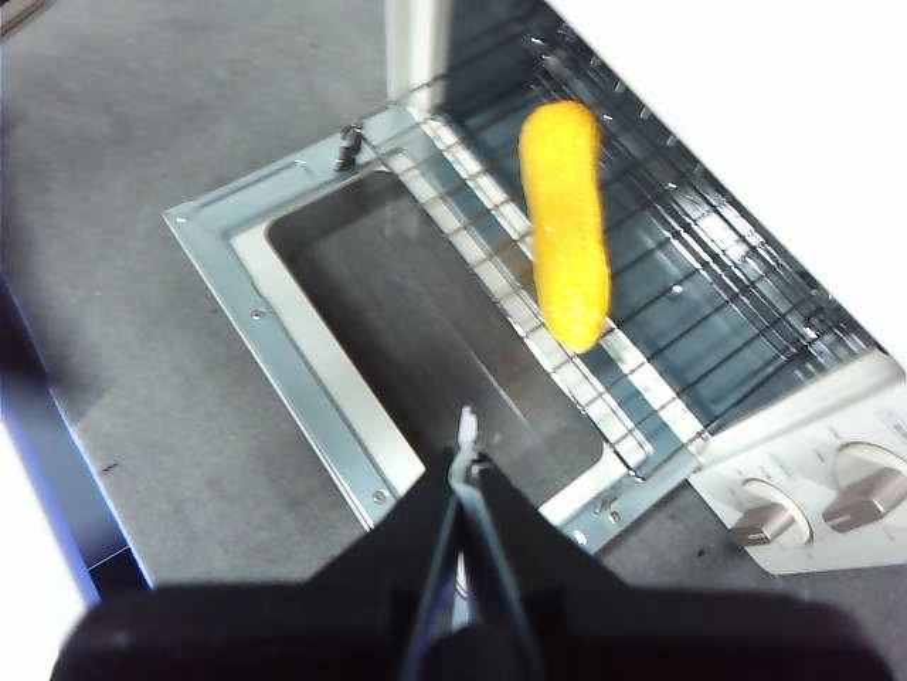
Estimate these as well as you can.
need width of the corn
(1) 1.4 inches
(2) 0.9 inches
1
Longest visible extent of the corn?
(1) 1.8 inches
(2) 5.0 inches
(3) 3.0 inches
2
